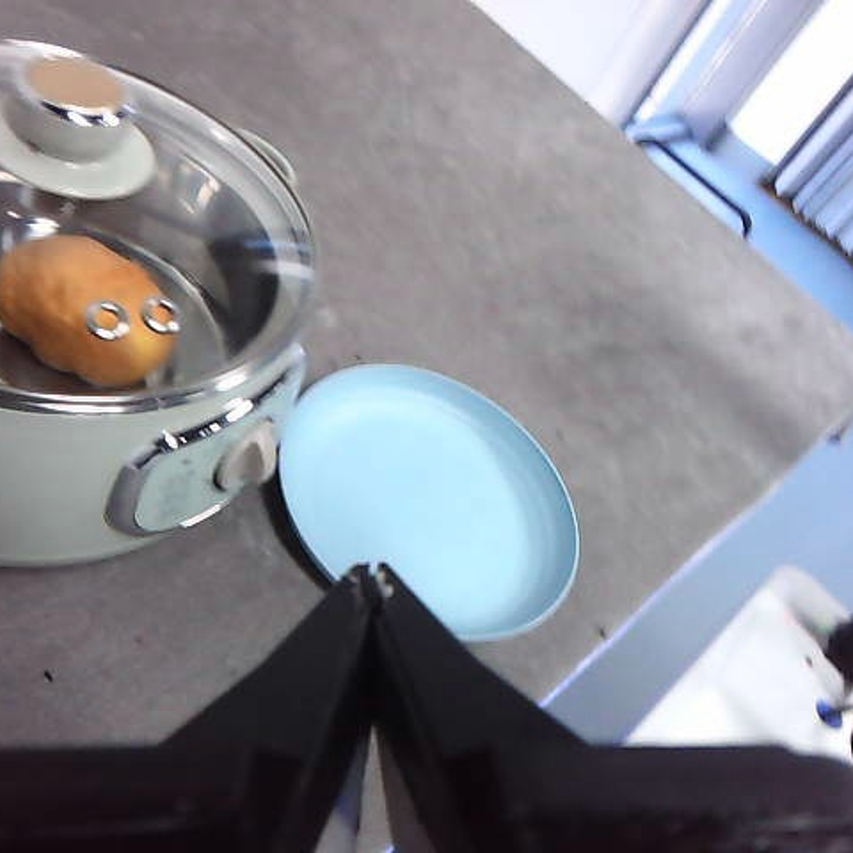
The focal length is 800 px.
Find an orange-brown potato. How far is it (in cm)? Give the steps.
Position in the image: (82, 311)
Opposite edges: (52, 366), (115, 252)
Span in pixels = sqrt((115 - 52)^2 + (366 - 252)^2) = 130 px
True span: about 6.4 cm
Depth = focal length * true span / span in pixels = 800 * 6.4 / 130 = 39.4 cm
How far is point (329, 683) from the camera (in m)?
0.09
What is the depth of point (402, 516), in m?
0.49
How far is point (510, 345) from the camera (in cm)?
65.6
